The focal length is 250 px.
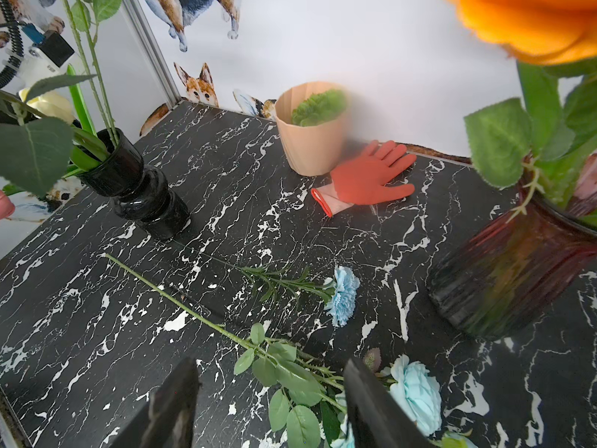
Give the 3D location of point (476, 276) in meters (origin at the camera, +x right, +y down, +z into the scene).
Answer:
(0.182, 0.051, 0.282)

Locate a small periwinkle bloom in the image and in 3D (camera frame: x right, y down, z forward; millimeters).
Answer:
[342,295], at (58, 92, 353)

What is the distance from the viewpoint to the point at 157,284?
1.361 feet

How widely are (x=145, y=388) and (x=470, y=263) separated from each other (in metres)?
0.44

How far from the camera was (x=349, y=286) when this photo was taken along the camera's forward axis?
0.36 m

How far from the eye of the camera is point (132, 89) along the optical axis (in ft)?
2.22

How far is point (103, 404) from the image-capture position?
321 millimetres

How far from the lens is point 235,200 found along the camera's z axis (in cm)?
50.5

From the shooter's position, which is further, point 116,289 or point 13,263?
point 13,263

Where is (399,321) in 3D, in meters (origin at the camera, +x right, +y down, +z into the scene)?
(0.134, 0.124, 0.358)

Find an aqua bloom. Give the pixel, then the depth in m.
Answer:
(416, 391), 0.265 m

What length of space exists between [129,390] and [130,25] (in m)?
0.80

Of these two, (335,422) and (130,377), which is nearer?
(335,422)

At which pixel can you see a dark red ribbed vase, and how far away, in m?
[505, 271], 0.256 m

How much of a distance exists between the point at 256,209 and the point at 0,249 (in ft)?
2.13

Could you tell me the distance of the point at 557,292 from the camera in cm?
25.3

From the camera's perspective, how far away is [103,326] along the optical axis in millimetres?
382

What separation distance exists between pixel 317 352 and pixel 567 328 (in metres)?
0.30

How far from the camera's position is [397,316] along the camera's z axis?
14.26 inches

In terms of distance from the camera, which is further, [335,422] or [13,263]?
[13,263]
